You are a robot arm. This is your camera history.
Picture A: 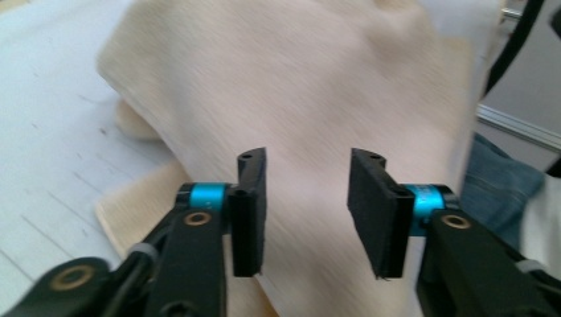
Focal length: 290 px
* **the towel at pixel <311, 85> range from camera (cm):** 20.5
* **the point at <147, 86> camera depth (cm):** 19.5
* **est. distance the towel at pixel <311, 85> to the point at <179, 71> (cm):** 9.1
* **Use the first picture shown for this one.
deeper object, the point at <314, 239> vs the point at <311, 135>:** point at <311, 135>
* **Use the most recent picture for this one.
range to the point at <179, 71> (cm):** 19.0
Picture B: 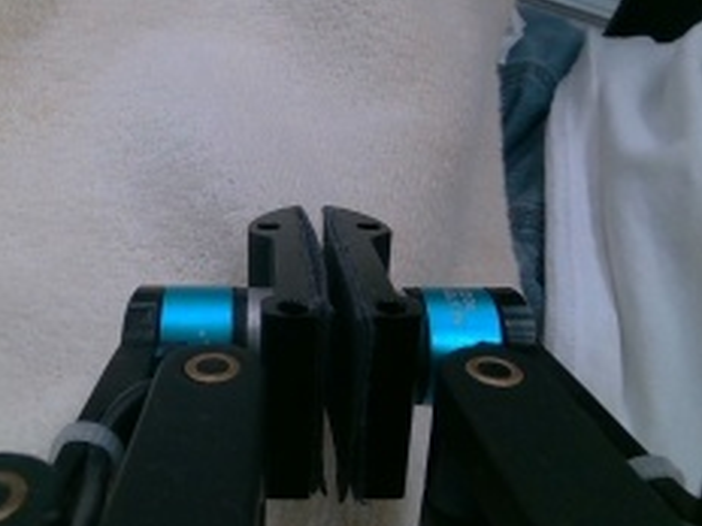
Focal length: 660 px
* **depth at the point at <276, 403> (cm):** 8.3
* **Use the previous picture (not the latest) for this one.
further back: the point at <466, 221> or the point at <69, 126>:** point at <69, 126>
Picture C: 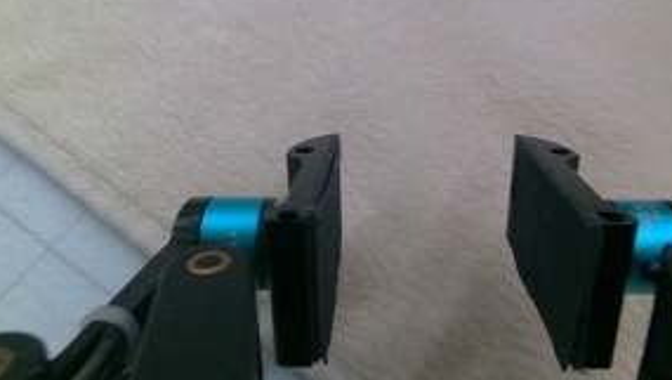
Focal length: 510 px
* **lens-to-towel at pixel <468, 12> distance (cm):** 15.2
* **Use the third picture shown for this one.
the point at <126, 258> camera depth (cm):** 12.0
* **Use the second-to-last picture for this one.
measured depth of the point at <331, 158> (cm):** 16.7
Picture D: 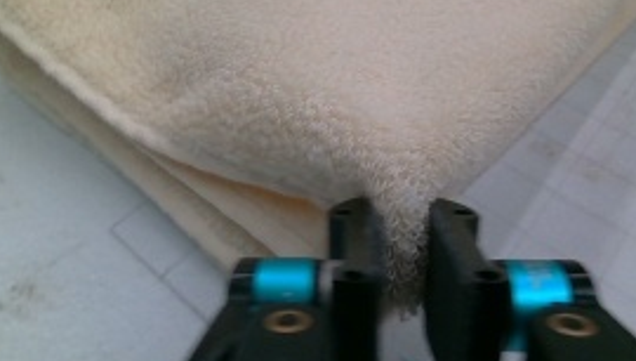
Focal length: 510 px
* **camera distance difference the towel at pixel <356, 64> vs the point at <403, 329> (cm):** 3.3
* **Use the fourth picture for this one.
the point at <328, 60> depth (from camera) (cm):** 15.5
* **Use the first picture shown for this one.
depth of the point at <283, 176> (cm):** 17.1
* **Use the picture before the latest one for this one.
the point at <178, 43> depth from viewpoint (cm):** 14.5
